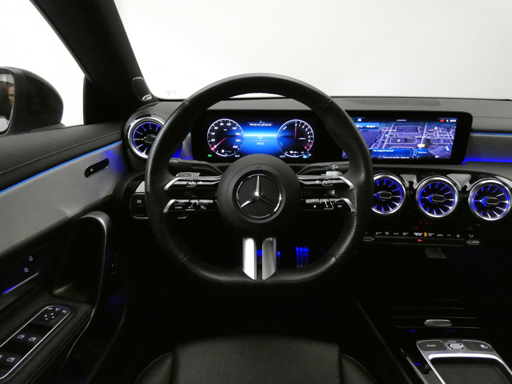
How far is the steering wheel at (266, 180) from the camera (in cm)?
49.9
